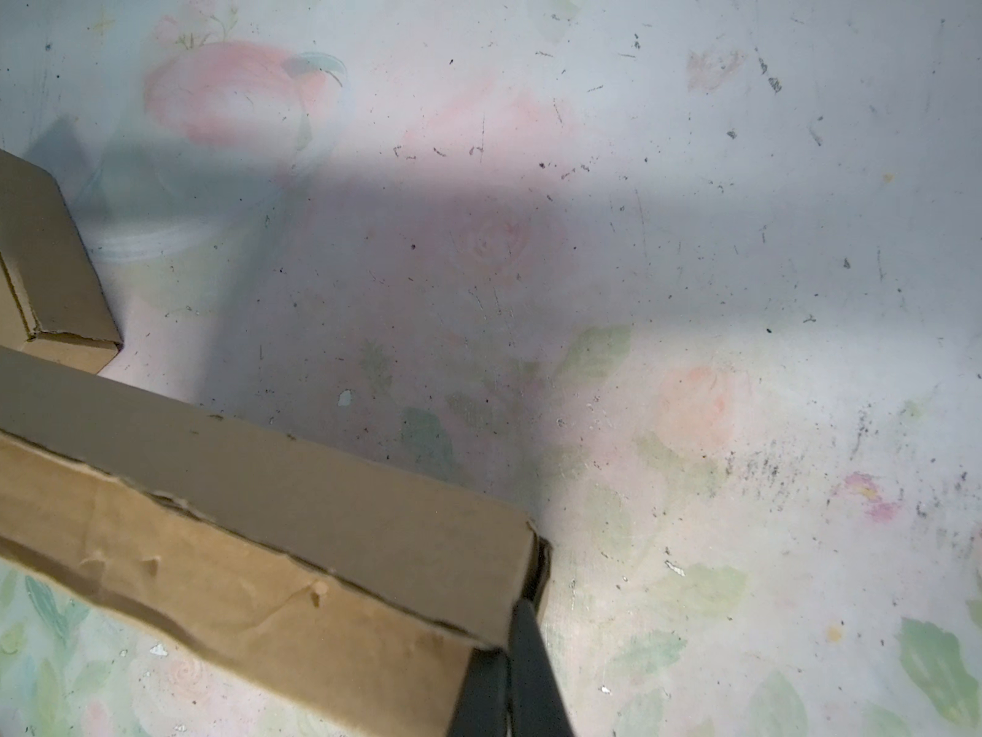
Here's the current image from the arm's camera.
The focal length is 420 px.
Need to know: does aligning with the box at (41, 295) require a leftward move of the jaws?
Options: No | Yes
Yes
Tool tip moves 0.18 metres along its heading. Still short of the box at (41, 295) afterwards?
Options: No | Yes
Yes
